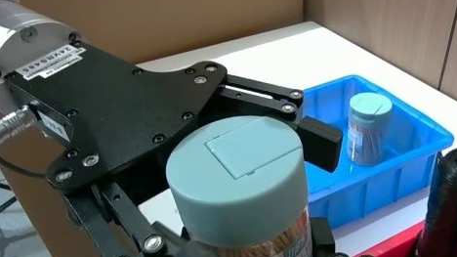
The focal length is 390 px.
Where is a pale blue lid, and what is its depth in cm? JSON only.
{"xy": [236, 172], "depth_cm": 12.5}
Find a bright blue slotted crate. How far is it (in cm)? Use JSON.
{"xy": [345, 194], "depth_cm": 38.4}
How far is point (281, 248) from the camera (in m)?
0.130
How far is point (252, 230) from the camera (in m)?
0.122
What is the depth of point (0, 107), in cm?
19.3
